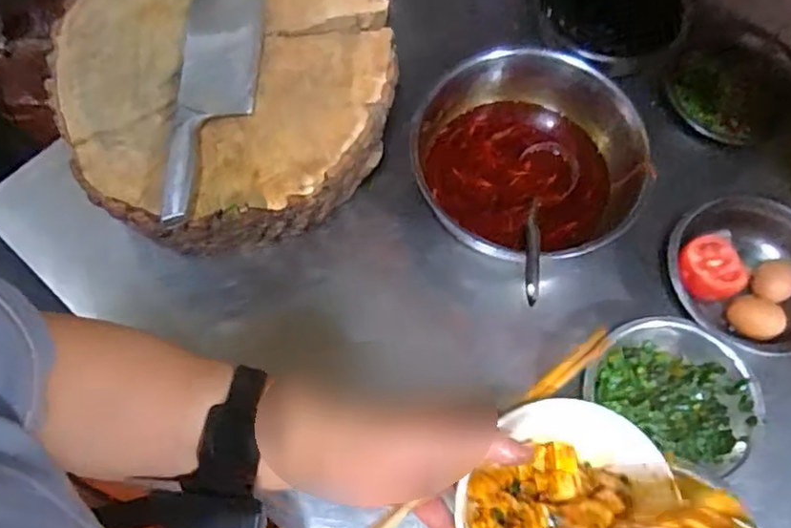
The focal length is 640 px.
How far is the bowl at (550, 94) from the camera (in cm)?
71.0
